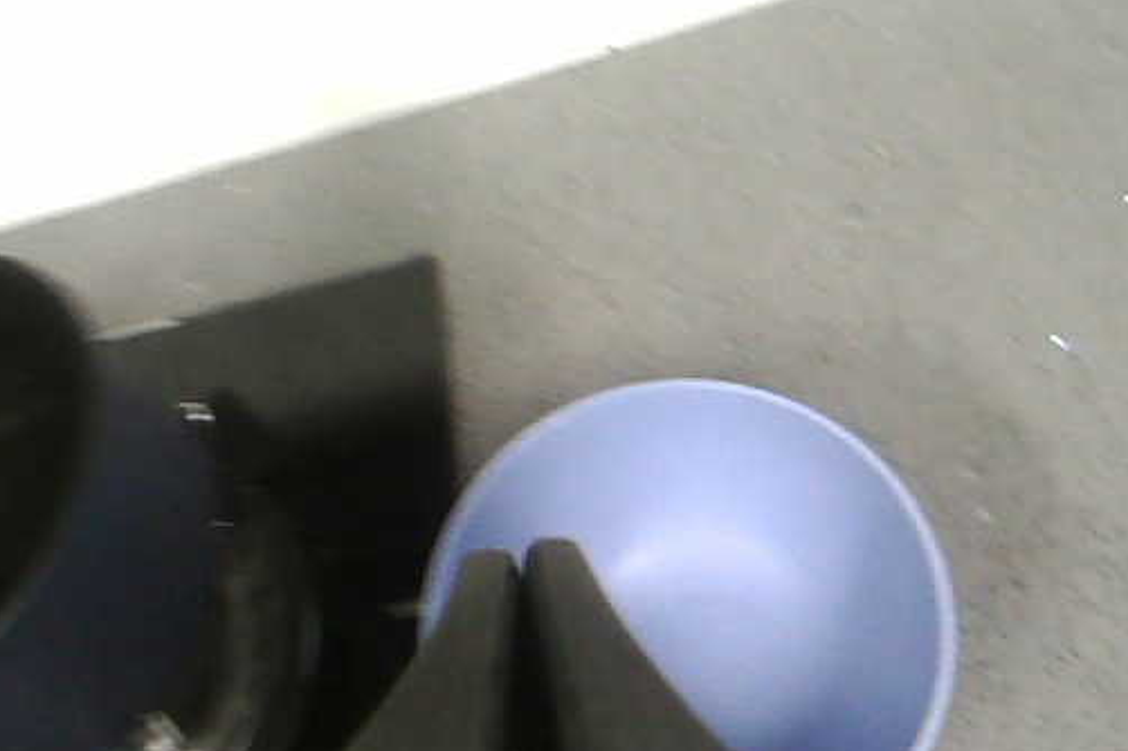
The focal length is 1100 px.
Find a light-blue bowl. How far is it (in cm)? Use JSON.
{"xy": [762, 554], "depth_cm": 37.1}
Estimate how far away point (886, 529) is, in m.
0.316
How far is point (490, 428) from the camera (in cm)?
45.1
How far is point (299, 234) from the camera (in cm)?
54.6
